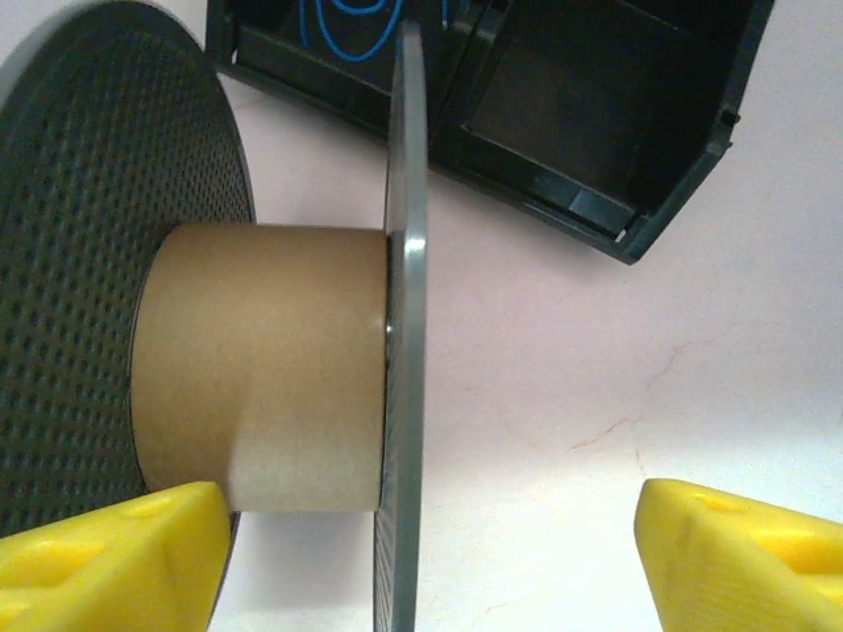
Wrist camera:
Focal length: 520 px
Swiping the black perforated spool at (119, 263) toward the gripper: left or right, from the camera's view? Right
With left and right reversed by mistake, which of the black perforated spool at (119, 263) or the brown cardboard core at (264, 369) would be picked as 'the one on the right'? The black perforated spool
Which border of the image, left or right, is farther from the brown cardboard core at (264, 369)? Right
